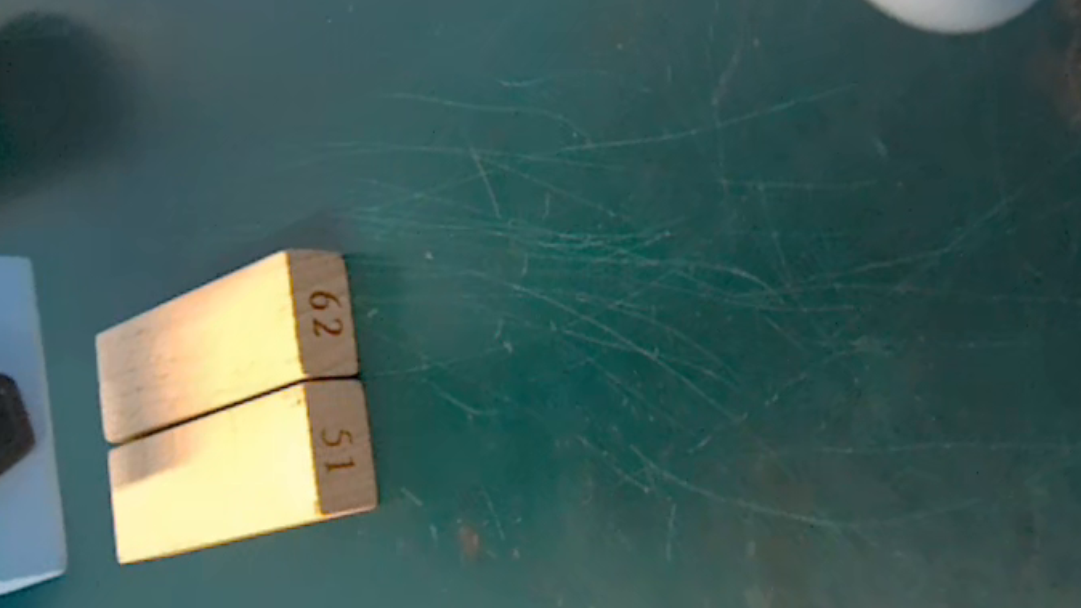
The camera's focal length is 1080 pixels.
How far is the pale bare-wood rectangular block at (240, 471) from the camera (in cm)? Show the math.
True size ≈ 2.5 cm
Edge pixels: (226, 410), (255, 535)
Size in the image = √((255 - 226)² + (535 - 410)²) = 128 px
Depth = focal length × true size / size in the image = 1080 × 2.5 / 128 = 21.1 cm
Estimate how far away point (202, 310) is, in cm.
22.9
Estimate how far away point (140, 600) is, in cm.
26.9
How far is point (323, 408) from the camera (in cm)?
21.4
